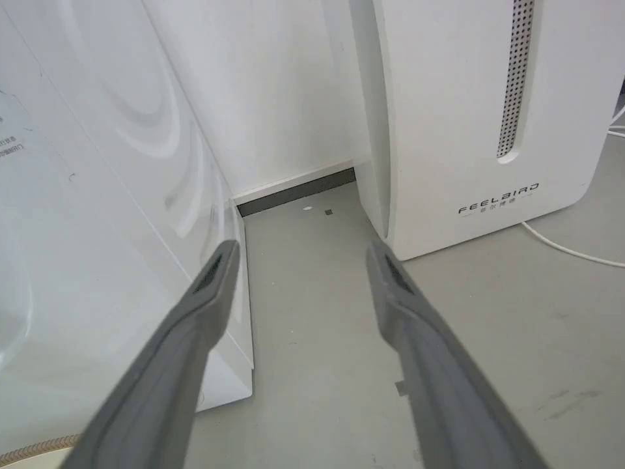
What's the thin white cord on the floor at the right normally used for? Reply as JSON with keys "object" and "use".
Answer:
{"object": "thin white cord", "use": "carrying power or signals to a device"}
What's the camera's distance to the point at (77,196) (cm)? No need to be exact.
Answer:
Approximately 23 centimeters
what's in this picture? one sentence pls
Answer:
A gripper's view of a grey floor between a glossy white panel and a white FEELBIRD-branded appliance.
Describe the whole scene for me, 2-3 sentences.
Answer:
Two gripper fingers point out over a bare grey floor with a few small dark scraps on it. On the left is a glossy white panel with moulded curves, and on the right stands a white appliance with a perforated strip and a cable at its base. A white surface with a dark gap along the bottom closes off the space between them.
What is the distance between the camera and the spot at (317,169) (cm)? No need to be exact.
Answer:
Approximately 84 centimeters
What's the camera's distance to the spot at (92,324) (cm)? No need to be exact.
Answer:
Approximately 32 centimeters
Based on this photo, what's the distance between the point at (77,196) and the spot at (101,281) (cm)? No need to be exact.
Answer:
Approximately 9 centimeters
